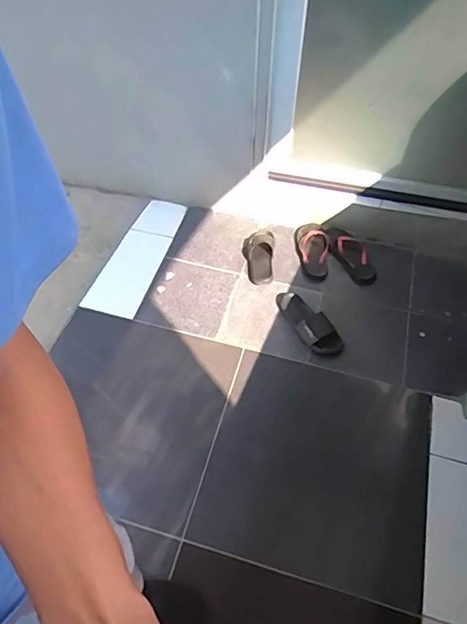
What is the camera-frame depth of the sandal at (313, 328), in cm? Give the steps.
Edges: (287, 292), (334, 356)
Physical size across the view ≈ 26.4 cm
Apparent size = √((334 − 287)² + (356 − 292)²) = 79 px
Focal length ≈ 470 px
Depth = focal length × physical size / apparent size = 470 × 26.4 / 79 = 157.1 cm
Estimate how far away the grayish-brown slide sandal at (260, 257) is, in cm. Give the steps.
Edges: (261, 229), (257, 285)
Physical size across the view ≈ 20.6 cm
Apparent size = √((261 − 257)² + (285 − 229)²) = 56 px
Depth = focal length × physical size / apparent size = 470 × 20.6 / 56 = 172.9 cm
